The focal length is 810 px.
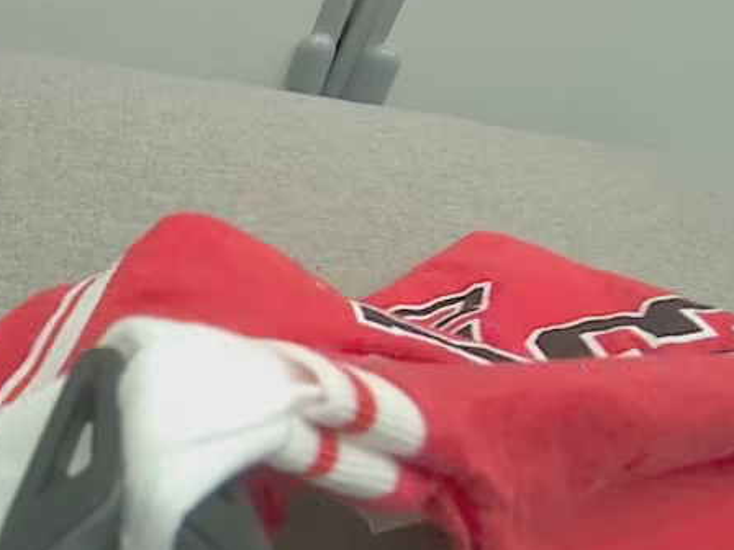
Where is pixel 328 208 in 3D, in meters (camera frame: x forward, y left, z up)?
(0.378, 0.018, 0.031)

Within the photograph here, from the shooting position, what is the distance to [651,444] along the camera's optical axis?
0.589 feet

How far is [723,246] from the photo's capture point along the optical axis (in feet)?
1.631

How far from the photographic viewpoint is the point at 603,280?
354 millimetres

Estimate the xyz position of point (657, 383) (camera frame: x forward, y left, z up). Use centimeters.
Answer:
(18.2, -5.6, -2.2)

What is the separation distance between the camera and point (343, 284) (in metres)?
0.342

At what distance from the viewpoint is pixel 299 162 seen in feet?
1.323

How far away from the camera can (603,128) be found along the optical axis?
3.306 feet

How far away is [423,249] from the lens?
0.380 meters

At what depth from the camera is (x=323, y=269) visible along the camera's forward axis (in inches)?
13.51

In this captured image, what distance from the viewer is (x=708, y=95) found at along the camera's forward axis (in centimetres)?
101.3

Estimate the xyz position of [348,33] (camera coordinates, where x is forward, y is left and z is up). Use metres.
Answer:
(0.853, 0.022, 0.243)
